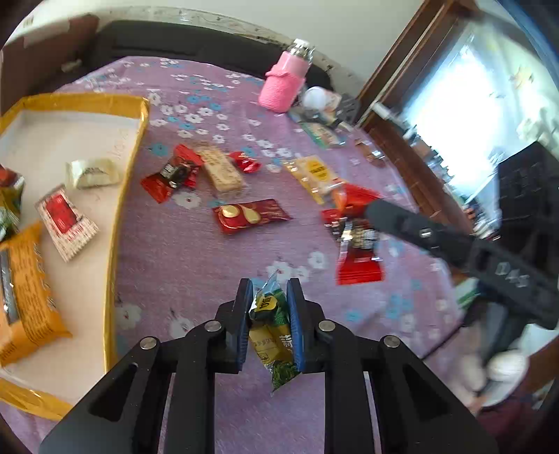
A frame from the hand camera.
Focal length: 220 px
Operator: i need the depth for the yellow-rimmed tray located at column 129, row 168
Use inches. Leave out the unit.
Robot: 5.3
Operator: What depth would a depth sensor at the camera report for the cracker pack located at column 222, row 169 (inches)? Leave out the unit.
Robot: 9.1
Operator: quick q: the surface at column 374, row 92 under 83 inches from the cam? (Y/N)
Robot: Y
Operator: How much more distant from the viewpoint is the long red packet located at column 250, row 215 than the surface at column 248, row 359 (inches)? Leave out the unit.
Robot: 2.9
